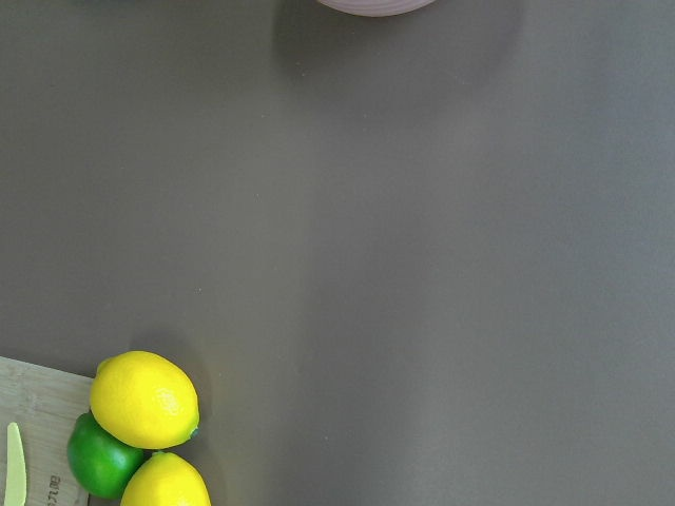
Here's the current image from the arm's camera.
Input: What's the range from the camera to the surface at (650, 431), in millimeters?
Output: 315 millimeters
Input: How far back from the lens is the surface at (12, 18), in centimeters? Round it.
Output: 51 centimeters
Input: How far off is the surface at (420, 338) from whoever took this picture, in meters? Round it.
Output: 0.36 meters
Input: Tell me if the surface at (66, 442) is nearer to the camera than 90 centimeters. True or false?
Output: true
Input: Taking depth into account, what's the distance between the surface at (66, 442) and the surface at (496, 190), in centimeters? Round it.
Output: 41 centimeters
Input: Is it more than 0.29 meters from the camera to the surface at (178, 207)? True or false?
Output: true
